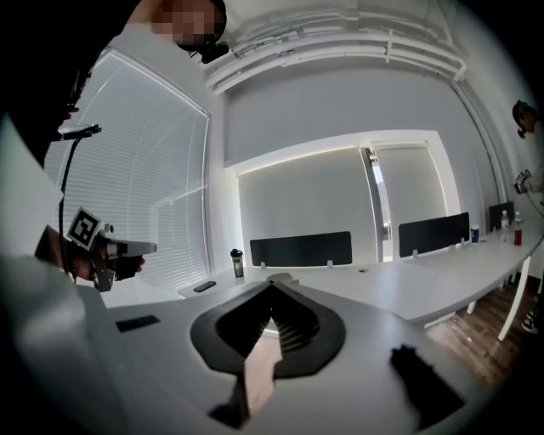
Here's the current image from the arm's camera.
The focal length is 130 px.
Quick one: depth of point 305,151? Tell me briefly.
Approximately 1078 mm.
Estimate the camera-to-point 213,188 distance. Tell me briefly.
I'd estimate 1088 mm.
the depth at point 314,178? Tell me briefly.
Depth: 1067 mm.
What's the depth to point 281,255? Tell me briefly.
Estimated at 956 mm.
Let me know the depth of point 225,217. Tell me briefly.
Somewhere near 1172 mm.
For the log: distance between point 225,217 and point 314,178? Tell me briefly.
Straight line: 887 mm.
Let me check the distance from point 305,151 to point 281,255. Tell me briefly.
About 928 mm, straight-line.
